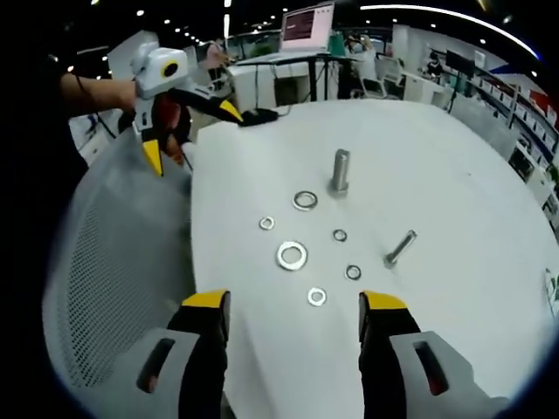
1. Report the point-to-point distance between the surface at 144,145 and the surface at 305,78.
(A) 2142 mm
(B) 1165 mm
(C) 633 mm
A
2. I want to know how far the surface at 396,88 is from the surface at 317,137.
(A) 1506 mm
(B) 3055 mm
B
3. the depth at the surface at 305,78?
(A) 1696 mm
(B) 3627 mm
A
